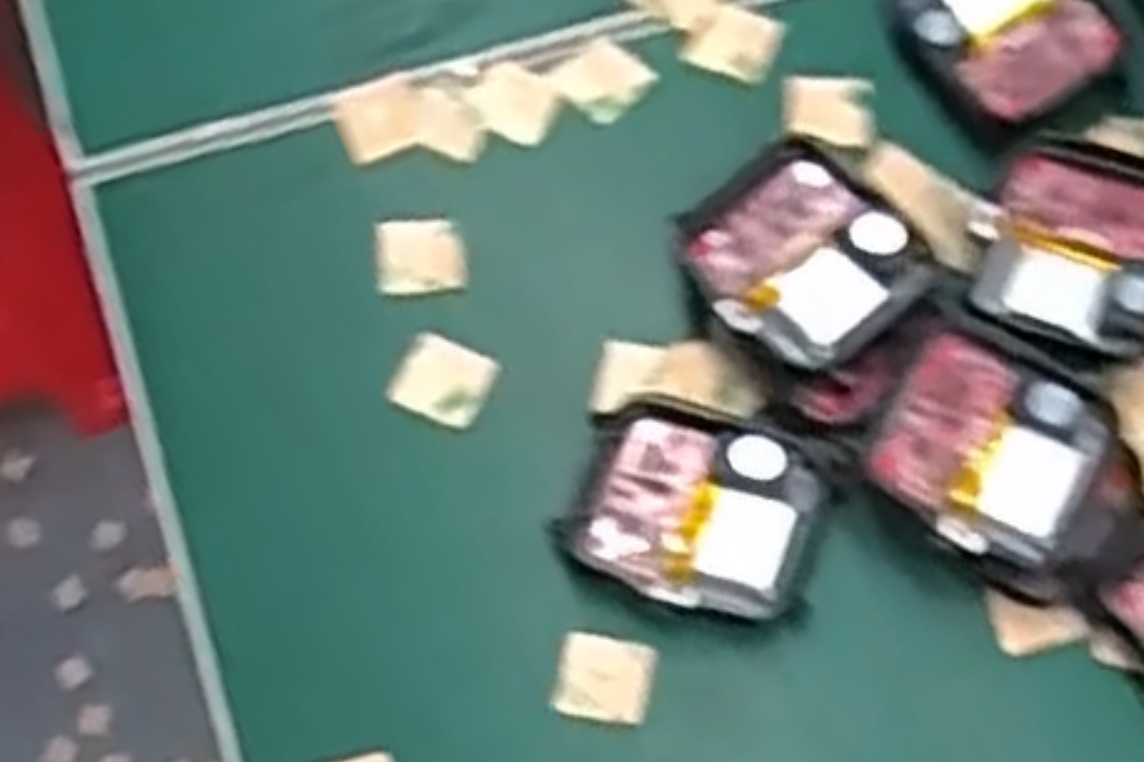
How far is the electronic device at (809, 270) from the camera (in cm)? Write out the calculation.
Edge pixels: (733, 176), (873, 345)
True size ≈ 4.1 cm
Size in the image = √((873 − 733)² + (345 − 176)²) = 219 px
Focal length ≈ 1860 px
Distance from the camera = focal length × true size / size in the image = 1860 × 4.1 / 219 = 34.8 cm
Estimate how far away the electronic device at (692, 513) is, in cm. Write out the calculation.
Edge pixels: (581, 476), (815, 546)
True size ≈ 4.4 cm
Size in the image = √((815 − 581)² + (546 − 476)²) = 244 px
Distance from the camera = focal length × true size / size in the image = 1860 × 4.4 / 244 = 33.5 cm
